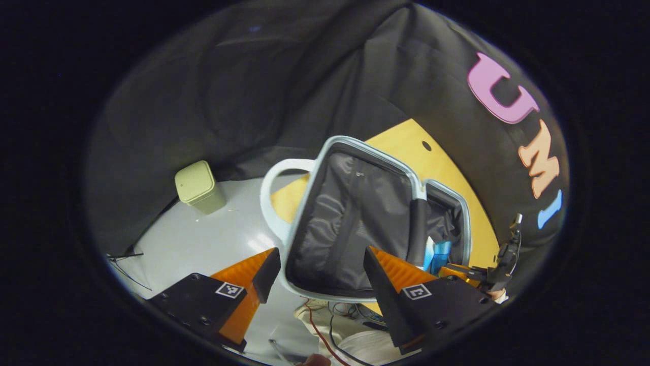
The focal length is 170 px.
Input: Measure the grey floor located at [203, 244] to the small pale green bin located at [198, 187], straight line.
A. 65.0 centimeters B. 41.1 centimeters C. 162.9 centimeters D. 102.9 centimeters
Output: B
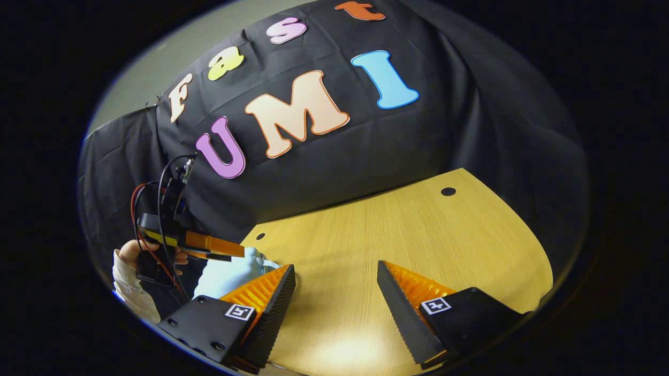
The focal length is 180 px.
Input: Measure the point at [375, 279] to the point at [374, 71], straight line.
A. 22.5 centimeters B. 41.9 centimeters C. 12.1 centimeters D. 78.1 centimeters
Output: D
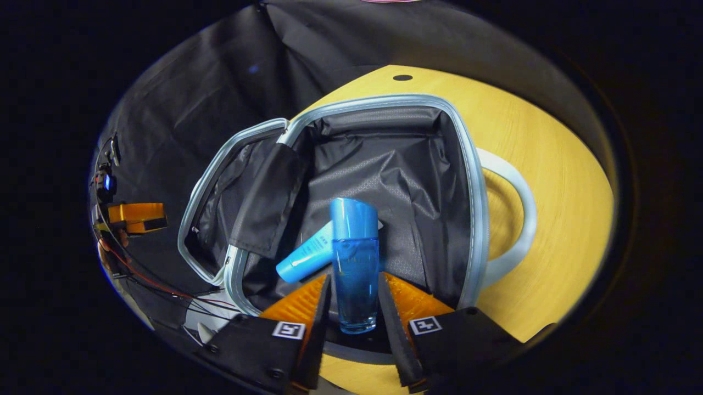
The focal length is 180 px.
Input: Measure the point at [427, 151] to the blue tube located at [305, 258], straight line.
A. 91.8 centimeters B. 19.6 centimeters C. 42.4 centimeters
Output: B
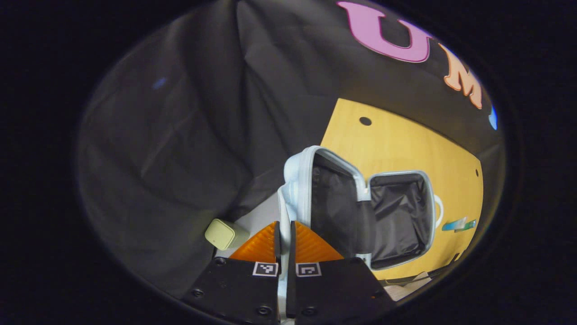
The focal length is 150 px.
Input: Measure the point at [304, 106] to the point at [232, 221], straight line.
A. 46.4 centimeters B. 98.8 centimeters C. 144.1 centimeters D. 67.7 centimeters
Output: B
